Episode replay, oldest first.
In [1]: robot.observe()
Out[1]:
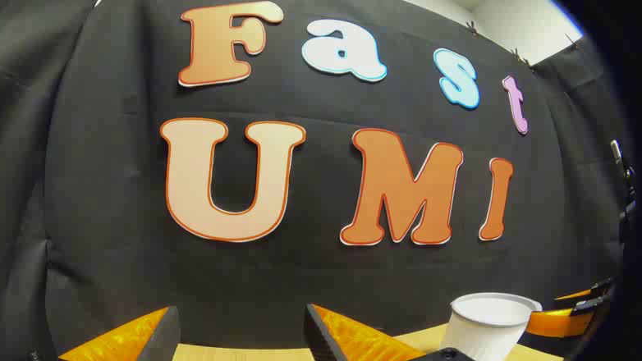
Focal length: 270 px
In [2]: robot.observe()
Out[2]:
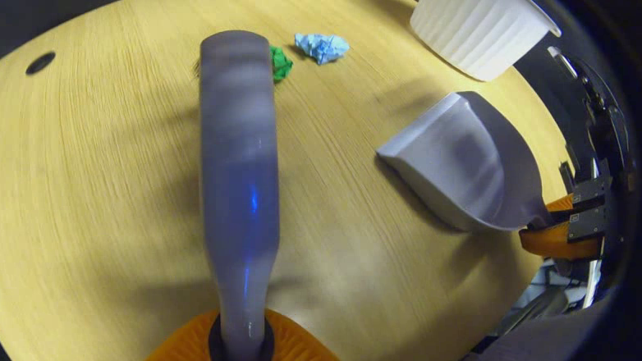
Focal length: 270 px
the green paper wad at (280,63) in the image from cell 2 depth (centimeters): 25
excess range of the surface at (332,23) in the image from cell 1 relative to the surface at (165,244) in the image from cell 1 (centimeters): 20
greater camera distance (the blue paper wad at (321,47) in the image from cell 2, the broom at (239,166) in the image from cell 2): blue paper wad
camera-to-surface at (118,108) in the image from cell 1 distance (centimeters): 56
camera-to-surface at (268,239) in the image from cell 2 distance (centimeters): 10
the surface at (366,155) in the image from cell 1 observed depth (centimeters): 71
